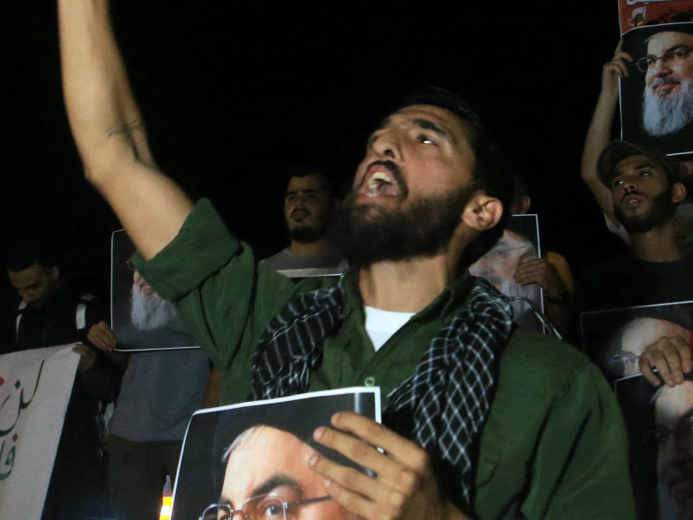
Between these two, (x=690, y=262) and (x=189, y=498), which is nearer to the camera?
(x=189, y=498)

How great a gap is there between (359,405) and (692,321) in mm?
2345

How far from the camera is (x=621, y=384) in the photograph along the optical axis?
2.78 metres

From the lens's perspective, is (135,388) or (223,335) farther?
(135,388)

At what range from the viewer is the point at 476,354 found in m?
1.56

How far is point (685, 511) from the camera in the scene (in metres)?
2.56

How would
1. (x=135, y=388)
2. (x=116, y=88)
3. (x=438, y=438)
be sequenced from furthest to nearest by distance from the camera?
(x=135, y=388), (x=116, y=88), (x=438, y=438)

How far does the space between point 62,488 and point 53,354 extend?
0.60m

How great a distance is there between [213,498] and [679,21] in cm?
347

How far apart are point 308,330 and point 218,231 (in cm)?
22

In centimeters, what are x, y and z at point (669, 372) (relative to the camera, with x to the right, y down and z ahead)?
(77, 27, 252)

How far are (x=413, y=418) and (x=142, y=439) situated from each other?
10.6 ft

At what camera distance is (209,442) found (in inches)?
59.4

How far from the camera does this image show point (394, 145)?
187 cm

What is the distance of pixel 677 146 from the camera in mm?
4122

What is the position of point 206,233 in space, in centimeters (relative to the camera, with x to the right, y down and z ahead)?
(-22, -4, 169)

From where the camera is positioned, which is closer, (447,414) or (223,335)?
(447,414)

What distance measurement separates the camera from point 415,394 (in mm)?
1506

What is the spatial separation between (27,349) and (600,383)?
4.01 metres

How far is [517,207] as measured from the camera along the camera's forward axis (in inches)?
103

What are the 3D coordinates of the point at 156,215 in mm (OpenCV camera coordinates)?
(-290, -68, 1688)

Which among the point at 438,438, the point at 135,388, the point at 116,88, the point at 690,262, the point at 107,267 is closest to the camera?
the point at 438,438

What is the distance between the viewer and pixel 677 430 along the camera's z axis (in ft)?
8.59
